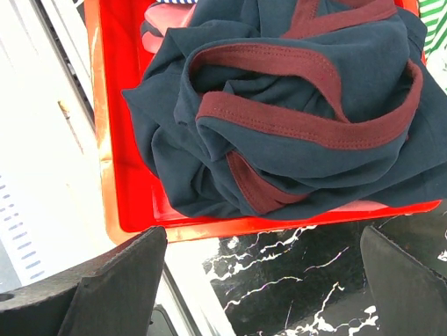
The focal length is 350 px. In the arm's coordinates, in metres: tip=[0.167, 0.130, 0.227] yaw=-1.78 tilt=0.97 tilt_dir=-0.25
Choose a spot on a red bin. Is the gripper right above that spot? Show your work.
Red bin: pixel (101, 107)
Where the gripper would land: (256, 229)
Offset right in the image ≈ -0.132 m
Offset up in the image ≈ 0.105 m
Image right, in the arm's axes = (cos(yaw), sin(yaw)) = (cos(-1.78), sin(-1.78)) = (-0.208, -0.978)
Image up, in the arm's axes = (-sin(yaw), cos(yaw)) = (0.978, -0.208)
Move = offset right · image right + offset up · image up = -0.132 · (-0.208, -0.978) + 0.105 · (0.978, -0.208) = (0.130, 0.107) m
Goal = tip + move = (0.167, 0.130) + (0.130, 0.107) = (0.297, 0.237) m
Length of the move = √(0.130² + 0.107²) = 0.168 m
Lined up (within 0.02 m)? 0.168 ≥ 0.02, so no
